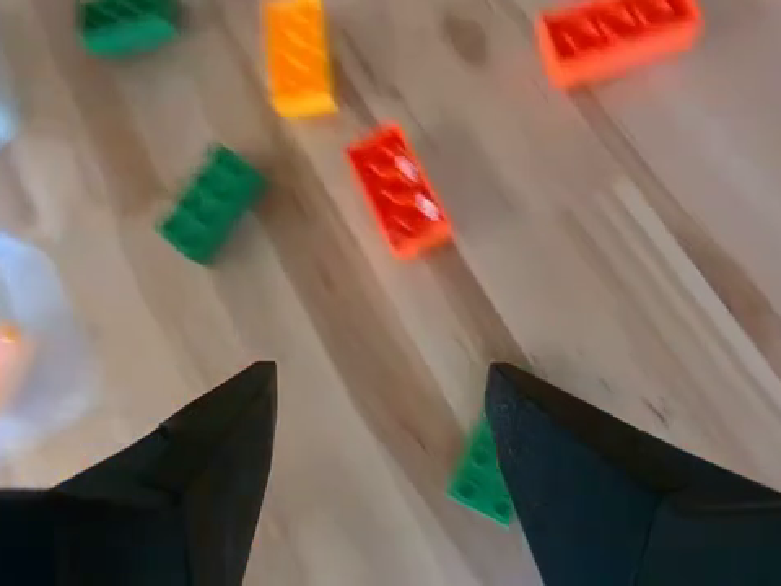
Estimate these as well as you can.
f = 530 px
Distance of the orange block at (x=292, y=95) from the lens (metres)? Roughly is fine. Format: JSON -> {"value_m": 0.29}
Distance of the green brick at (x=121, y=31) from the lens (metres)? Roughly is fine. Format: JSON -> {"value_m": 0.33}
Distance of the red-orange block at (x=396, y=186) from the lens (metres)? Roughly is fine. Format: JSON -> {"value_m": 0.27}
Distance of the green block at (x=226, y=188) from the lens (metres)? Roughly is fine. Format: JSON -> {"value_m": 0.29}
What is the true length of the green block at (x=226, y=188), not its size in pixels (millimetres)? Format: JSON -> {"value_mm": 62}
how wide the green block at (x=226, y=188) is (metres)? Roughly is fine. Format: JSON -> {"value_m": 0.03}
